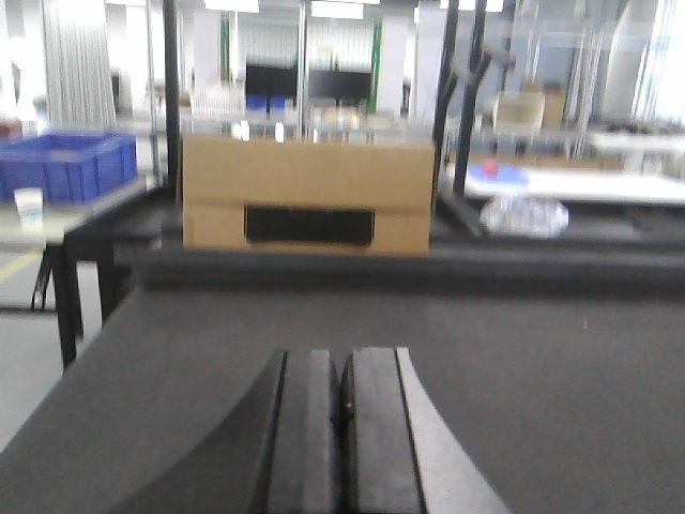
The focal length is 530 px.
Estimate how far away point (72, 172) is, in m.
1.425
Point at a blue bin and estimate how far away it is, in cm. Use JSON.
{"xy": [77, 168], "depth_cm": 142.4}
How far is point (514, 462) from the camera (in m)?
0.582
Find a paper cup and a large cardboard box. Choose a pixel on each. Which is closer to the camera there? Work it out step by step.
Paper cup: pixel (29, 197), depth ≈ 136.1 cm
Large cardboard box: pixel (255, 195), depth ≈ 94.1 cm
Compare the depths: 94.1 < 136.1
Closer to the camera: large cardboard box
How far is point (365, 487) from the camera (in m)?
0.070
